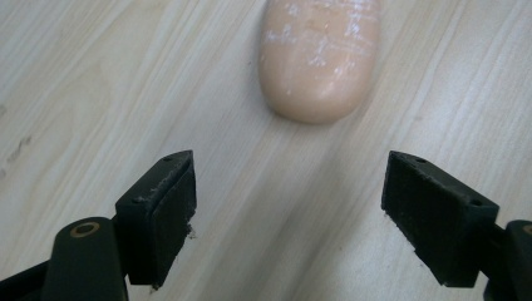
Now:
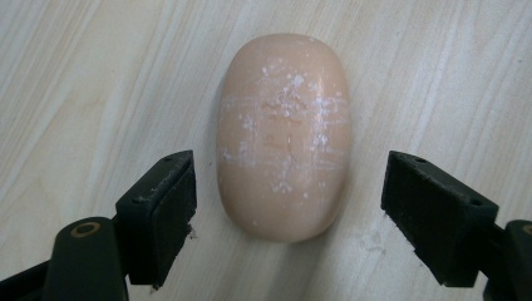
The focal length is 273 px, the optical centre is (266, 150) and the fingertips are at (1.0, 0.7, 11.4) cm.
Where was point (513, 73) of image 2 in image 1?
out of view
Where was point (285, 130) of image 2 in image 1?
[324, 18]
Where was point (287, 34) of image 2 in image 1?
out of view
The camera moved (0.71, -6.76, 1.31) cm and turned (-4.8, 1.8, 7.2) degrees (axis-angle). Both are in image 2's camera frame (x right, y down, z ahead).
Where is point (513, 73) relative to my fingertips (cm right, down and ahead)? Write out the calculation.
In image 1: out of view, so can't triangulate
Depth ≈ 13.2 cm
Right of the camera ≈ 12.1 cm
Down from the camera ≈ -3.8 cm
From the fingertips = (right, down, depth) - fingertips = (12.1, -3.8, 13.2) - (1.0, 0.7, 11.4) = (11.1, -4.5, 1.8) cm
Between the fingers? no
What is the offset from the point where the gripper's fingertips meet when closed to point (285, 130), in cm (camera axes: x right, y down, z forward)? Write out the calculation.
In image 1: (324, 18)
Lens distortion: small
Corrected for the turn = (324, 18) rotated by (4.8, -1.8, -7.2) degrees = (298, -17)
Disparity in y = -17 - 130 = -147 px
Pixels from centre = -17 - 150 = -167 px
Depth = (focal length · move down - pixels from centre · move ahead) / disparity = (273 · (-6.76) - (-167) · 1.31) / (-147) = (-1845.48 - (-218.77)) / (-147) = -1626.71 / (-147) = 11.1 cm
Right of the camera = (x - centre x) · depth / focal length = (285 - 266) · 11.1 / 273 = 0.8 cm
Down from the camera = (y - centre y) · depth / focal length = (130 - 150) · 11.1 / 273 = -0.8 cm
From the fingertips = (right, down, depth) - fingertips = (0.8, -0.8, 11.1) - (1.0, 0.7, 11.4) = (-0.2, -1.5, -0.3) cm
Between the fingers? maybe
